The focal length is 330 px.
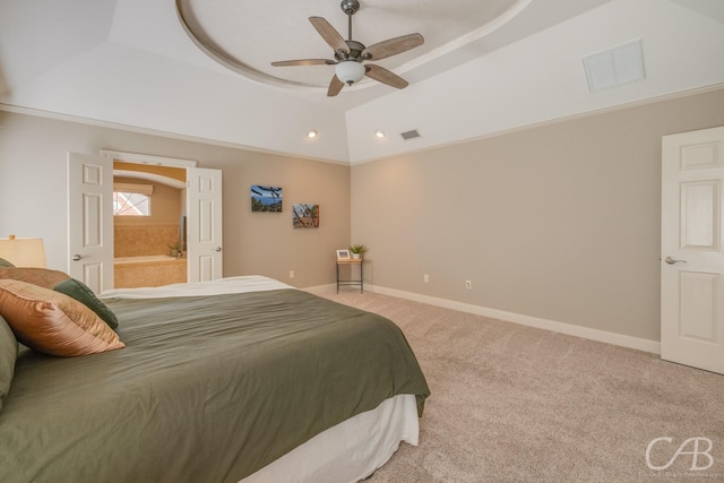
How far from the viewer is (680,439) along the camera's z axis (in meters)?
2.01

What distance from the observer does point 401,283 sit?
565cm

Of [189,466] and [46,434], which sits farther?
[189,466]

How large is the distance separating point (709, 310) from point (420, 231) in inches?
131

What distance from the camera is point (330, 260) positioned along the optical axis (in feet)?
20.5

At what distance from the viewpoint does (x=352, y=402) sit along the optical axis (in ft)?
5.40

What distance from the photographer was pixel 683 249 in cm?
300

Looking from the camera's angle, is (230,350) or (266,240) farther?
(266,240)

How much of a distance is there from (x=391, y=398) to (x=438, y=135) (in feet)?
12.9

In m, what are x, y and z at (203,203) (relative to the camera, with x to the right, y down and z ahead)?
(-2.21, -0.54, 4.57)

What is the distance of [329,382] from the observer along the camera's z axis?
1598 millimetres

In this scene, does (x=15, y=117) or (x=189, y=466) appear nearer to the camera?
(x=189, y=466)

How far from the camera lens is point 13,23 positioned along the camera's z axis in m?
2.21

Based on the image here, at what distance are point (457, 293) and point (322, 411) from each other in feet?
12.1

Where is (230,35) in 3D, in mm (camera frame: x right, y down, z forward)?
(-1272, -1987, 3168)

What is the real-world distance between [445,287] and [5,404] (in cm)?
465

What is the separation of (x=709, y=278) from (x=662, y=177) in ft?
3.23

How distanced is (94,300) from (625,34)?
4348 mm

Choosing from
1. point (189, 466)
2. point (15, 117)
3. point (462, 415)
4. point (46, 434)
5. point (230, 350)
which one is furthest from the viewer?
point (15, 117)

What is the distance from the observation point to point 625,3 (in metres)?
2.65

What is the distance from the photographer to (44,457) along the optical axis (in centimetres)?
91

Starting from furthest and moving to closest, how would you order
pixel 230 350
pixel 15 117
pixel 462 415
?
pixel 15 117 → pixel 462 415 → pixel 230 350

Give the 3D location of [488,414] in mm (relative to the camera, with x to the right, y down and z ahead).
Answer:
(873, 1198, 2273)
